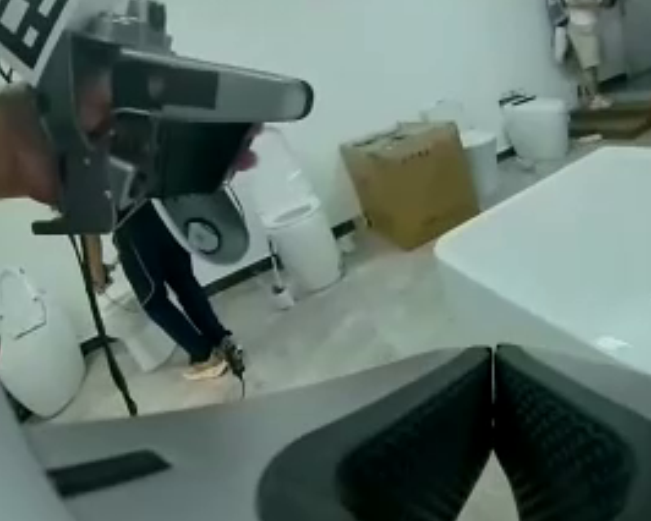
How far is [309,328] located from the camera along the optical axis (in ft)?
6.63

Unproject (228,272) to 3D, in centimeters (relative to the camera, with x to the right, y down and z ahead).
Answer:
(-70.7, 9.7, 294.7)

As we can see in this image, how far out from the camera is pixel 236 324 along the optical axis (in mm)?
2406

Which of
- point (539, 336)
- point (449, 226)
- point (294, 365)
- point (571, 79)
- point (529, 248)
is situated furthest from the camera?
point (571, 79)

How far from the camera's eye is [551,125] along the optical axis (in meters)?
2.50

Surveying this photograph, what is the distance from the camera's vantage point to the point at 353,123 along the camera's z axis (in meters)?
2.80

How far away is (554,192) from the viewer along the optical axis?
86.2cm

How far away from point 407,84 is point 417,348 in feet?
7.22

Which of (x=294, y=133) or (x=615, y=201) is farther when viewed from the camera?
(x=294, y=133)

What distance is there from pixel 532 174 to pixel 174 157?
9.501ft

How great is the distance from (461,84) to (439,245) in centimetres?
260.6

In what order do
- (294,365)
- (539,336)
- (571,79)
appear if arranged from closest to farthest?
(539,336), (294,365), (571,79)

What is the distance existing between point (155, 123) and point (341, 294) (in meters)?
2.01

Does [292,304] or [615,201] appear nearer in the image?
[615,201]

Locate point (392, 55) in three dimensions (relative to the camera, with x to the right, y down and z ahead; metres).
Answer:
(0.442, -1.626, 2.669)

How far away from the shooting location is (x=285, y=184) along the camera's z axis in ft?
8.20

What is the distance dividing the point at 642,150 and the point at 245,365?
1.94 metres

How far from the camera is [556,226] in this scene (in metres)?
0.73

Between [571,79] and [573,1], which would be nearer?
[573,1]

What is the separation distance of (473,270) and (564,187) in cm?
42.9

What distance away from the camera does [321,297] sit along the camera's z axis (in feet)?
7.48

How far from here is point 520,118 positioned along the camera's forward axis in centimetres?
269.2

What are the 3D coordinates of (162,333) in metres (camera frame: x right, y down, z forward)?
(-0.977, 0.449, 2.388)
